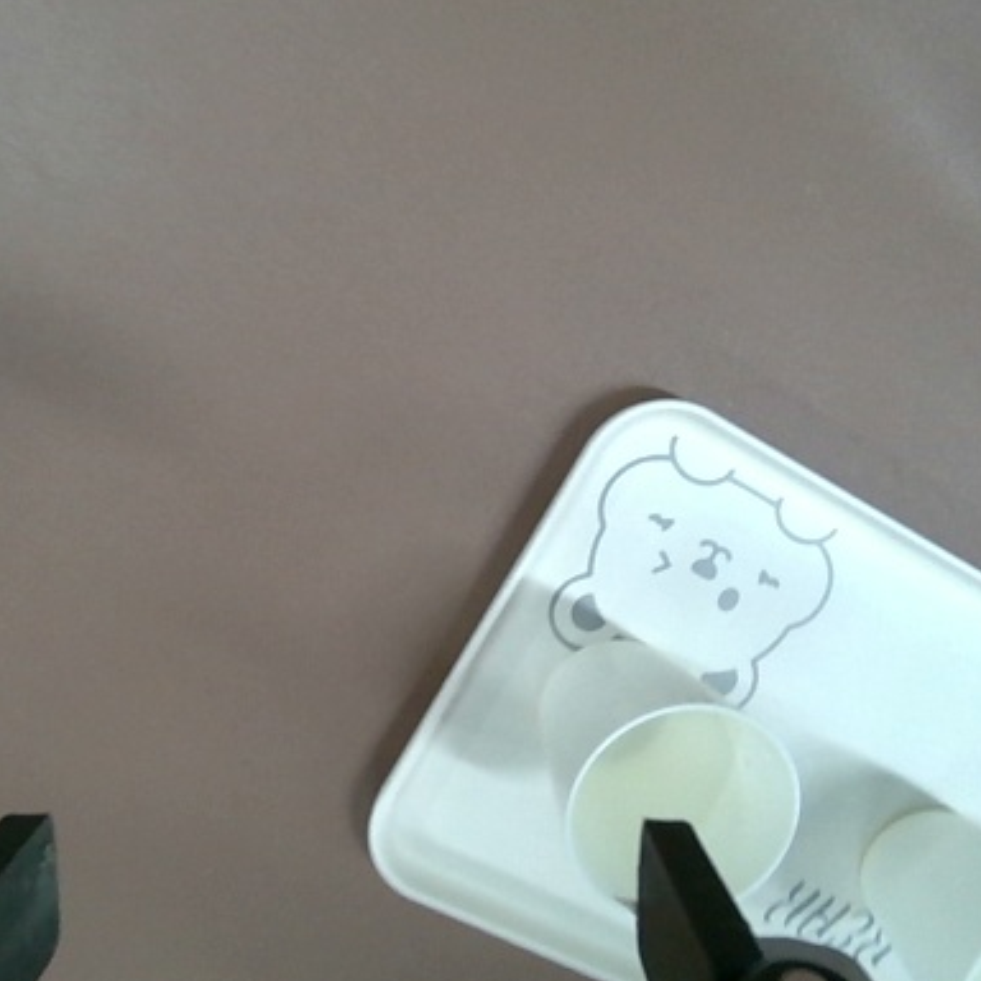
Checking alignment with the tray at x=966, y=668: does the arm go left or right?

Right, that's it.

Along the approach vector, what's the offset from the TCP to the tray at x=966, y=668? Round it.

That'd be 24 centimeters.

